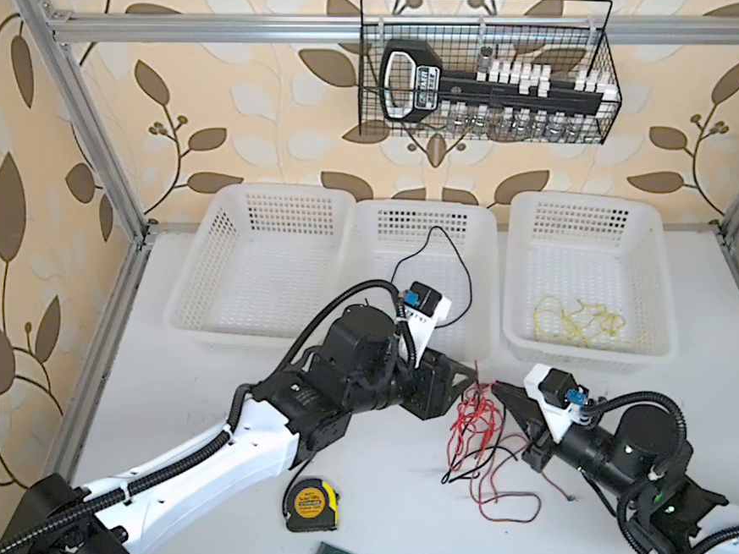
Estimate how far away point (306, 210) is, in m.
1.162
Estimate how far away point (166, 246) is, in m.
1.218
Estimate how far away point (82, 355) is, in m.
1.092
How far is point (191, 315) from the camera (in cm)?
103.1
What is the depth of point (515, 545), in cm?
85.1
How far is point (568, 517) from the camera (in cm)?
86.8
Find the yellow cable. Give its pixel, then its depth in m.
(590, 325), 1.058 m
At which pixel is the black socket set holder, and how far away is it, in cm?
(415, 82), 85.3 cm
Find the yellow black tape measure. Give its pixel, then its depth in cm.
(314, 505), 85.2 cm
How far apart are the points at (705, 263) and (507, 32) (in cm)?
59.3
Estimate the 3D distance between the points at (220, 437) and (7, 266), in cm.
54.8
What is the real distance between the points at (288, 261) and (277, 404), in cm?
62.8
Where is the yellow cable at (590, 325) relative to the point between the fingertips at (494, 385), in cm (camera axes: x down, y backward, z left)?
-5.9, -28.6, -20.8
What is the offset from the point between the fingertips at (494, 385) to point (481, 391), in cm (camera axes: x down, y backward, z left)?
0.8, -0.2, 1.7
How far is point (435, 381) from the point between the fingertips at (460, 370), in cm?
11.1
